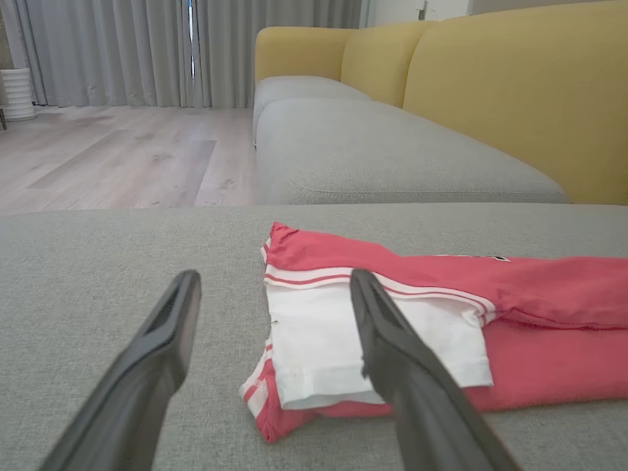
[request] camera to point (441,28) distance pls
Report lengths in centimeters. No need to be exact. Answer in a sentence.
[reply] Point (441,28) lies at roughly 140 cm from the camera.
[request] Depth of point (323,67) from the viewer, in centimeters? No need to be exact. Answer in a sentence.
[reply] The distance between the lens and point (323,67) is 265 cm.
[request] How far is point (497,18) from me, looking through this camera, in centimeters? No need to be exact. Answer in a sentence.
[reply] Point (497,18) lies at roughly 111 cm from the camera.
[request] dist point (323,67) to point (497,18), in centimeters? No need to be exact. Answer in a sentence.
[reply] Measured point to point, point (323,67) and point (497,18) are 170 cm apart.
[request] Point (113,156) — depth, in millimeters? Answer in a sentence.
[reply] From where the picture was taken, point (113,156) is about 1893 mm away.
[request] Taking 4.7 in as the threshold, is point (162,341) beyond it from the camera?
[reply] no
